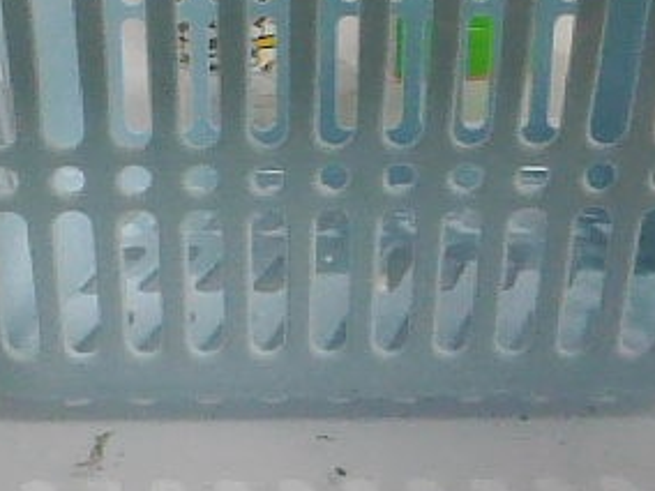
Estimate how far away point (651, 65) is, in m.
0.310
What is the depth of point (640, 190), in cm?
32.8
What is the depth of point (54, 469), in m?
0.349
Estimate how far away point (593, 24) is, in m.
0.301
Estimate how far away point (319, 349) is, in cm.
35.4
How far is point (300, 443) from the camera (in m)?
0.360
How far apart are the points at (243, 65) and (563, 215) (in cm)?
10.4
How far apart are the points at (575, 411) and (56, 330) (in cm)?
17.0
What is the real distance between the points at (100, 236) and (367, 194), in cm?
8.0
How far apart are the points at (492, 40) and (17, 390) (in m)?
0.197
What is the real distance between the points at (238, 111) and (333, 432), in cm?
11.6
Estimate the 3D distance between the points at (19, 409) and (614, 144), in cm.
20.7
